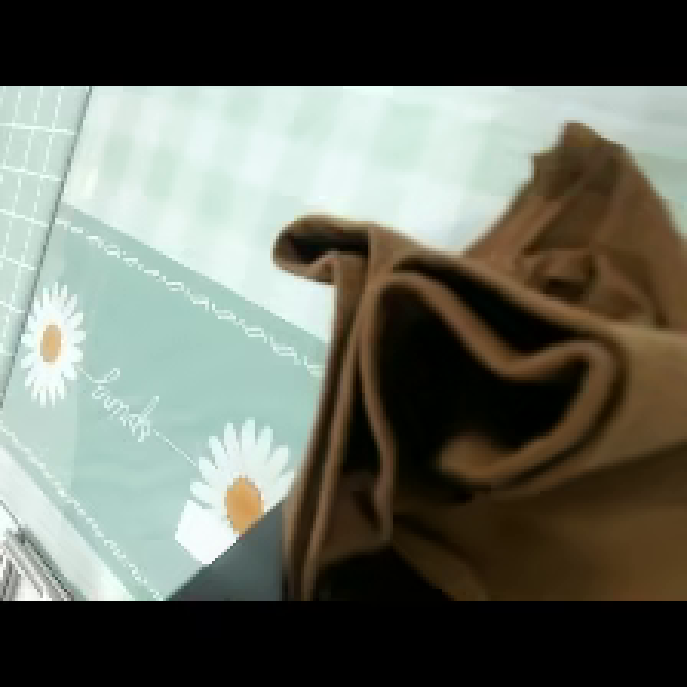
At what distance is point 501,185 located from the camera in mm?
382

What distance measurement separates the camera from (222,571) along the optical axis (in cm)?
14.4

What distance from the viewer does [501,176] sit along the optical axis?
38.3 cm
